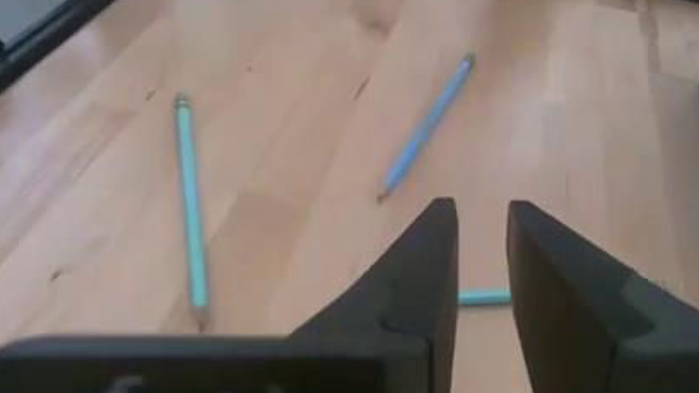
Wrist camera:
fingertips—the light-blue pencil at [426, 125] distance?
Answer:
300 mm
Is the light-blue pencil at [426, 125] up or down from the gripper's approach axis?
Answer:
down
